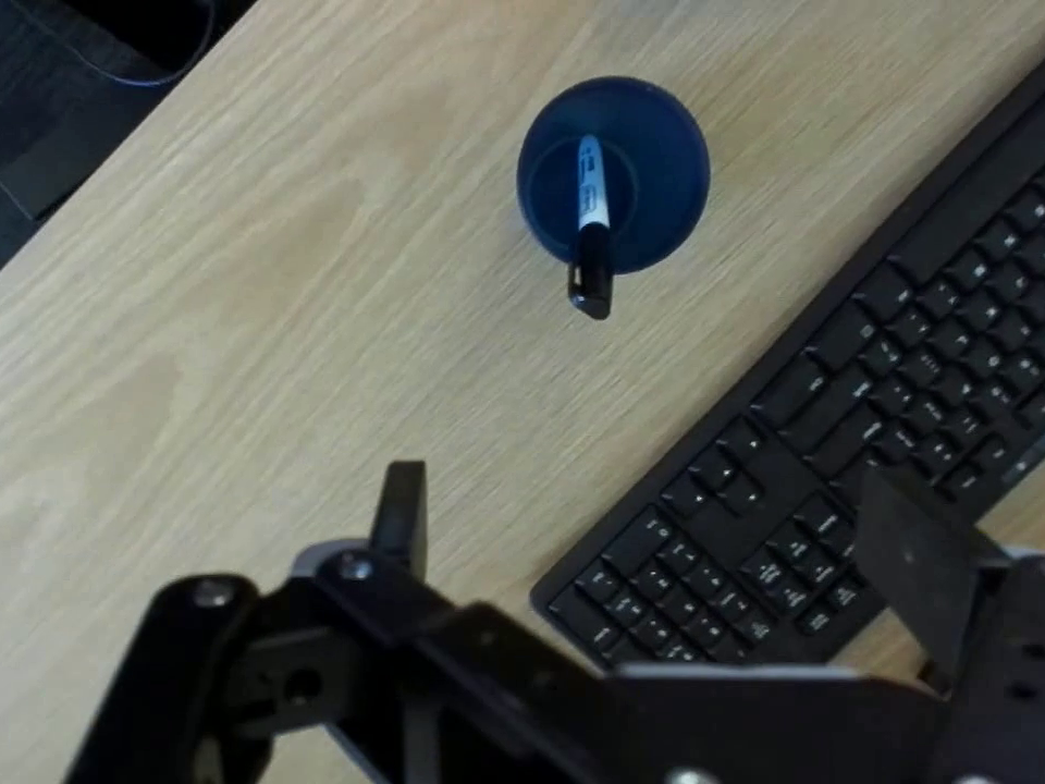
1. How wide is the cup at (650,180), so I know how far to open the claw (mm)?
around 75 mm
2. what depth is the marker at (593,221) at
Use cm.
around 30.4 cm
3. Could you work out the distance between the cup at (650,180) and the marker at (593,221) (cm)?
around 3.0 cm
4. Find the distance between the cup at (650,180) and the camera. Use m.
around 0.311 m
